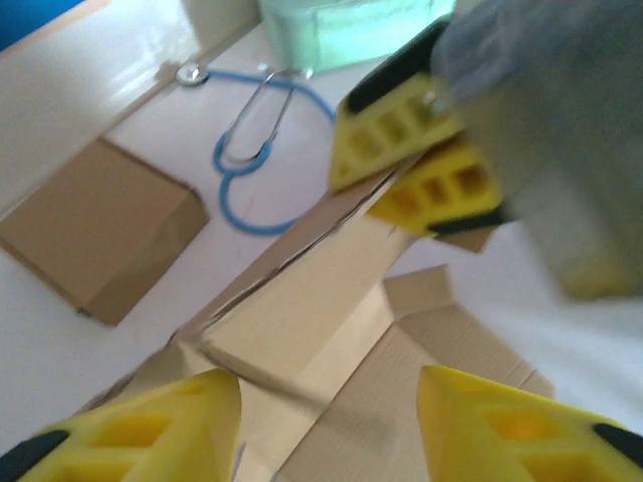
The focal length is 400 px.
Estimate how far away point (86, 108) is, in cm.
51.3
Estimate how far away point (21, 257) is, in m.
0.378
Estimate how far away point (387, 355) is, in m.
0.350
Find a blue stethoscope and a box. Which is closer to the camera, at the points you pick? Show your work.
Blue stethoscope: at (193, 74), depth ~ 55.2 cm
Box: at (105, 226), depth ~ 38.6 cm
Comparison: 38.6 < 55.2
Closer: box
